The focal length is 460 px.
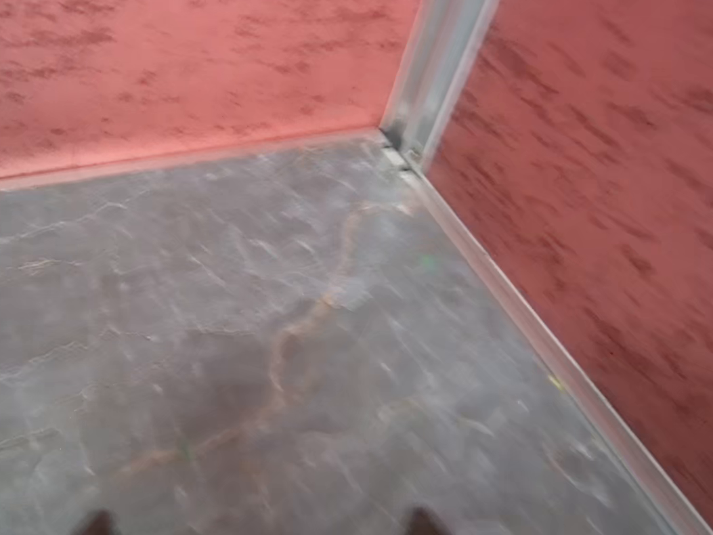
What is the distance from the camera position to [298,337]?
0.244 metres

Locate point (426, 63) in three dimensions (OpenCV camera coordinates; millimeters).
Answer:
(49, -148, 382)

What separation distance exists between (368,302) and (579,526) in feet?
0.440

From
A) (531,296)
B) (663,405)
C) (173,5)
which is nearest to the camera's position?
(173,5)

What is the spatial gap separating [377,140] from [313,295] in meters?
0.159

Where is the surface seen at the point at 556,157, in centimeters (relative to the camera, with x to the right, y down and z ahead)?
(12.3, -6.6, 33.5)

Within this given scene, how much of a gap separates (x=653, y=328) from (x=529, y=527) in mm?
147

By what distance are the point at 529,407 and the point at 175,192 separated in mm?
236

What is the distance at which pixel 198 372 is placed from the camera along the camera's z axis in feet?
0.704

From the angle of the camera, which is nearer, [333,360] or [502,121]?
[333,360]

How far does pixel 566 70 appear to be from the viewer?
0.319 metres

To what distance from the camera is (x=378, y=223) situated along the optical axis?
0.317 meters

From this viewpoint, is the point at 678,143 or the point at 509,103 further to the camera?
the point at 509,103

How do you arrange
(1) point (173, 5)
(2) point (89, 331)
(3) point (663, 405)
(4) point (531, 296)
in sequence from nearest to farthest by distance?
(2) point (89, 331)
(1) point (173, 5)
(3) point (663, 405)
(4) point (531, 296)

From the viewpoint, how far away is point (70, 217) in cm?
25.1

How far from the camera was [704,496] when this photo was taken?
300mm

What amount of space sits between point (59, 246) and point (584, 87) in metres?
0.322

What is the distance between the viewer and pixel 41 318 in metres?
0.206

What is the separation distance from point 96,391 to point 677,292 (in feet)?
1.012

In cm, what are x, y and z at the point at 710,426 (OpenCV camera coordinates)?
(18.2, 8.0, 29.1)

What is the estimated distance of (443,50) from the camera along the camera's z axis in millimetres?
372

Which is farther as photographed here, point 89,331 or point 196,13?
point 196,13

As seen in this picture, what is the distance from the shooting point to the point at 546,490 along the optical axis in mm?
231
